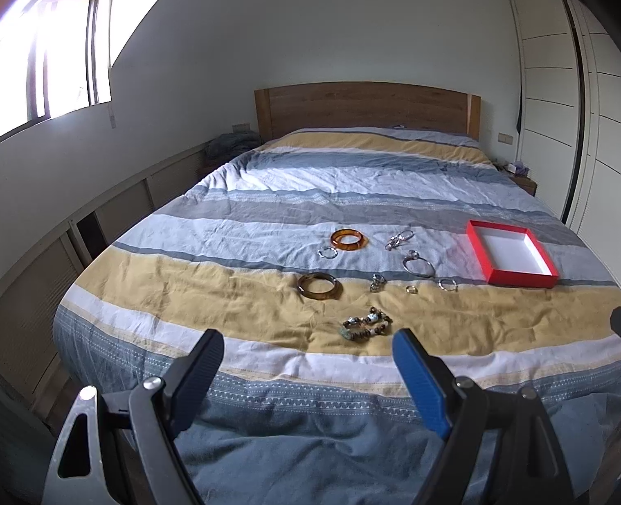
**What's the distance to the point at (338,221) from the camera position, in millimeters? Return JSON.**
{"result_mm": 666}

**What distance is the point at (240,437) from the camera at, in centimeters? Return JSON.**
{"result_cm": 22.8}

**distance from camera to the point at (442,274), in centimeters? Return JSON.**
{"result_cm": 46.0}

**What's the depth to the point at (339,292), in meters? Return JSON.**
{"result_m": 0.442}

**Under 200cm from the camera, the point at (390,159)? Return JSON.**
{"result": true}

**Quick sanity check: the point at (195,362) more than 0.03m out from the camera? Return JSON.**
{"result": true}

